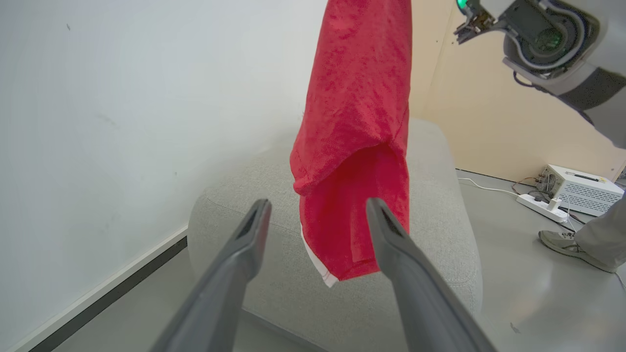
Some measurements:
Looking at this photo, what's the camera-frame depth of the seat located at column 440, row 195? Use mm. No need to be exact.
Around 487 mm.

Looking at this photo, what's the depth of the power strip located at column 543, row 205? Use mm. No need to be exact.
Around 1098 mm.

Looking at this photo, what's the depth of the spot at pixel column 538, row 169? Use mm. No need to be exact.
Around 1292 mm.

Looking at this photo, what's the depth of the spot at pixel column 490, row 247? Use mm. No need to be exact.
Around 871 mm.

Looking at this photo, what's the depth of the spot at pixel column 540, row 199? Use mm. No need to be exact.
Around 1159 mm.

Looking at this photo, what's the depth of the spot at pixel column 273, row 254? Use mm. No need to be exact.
Around 397 mm.

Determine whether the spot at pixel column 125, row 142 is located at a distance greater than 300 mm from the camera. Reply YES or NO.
YES

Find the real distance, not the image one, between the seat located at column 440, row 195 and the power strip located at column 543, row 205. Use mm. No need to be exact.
1058 mm or so.

